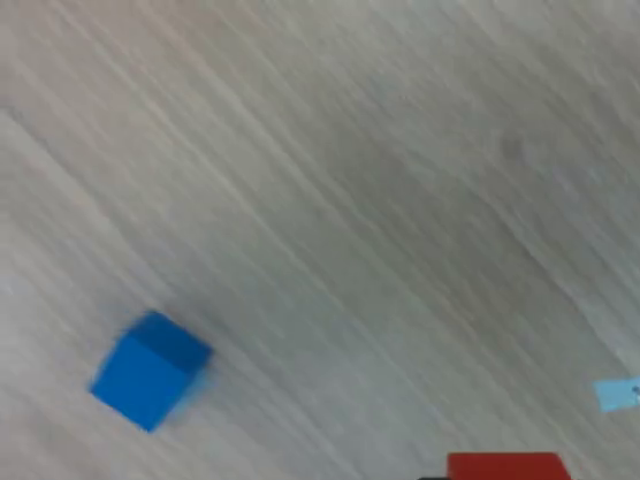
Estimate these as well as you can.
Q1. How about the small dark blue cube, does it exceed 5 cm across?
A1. No.

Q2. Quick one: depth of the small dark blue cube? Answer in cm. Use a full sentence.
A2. Seen from the camera, the small dark blue cube lies at a depth of 22 cm.

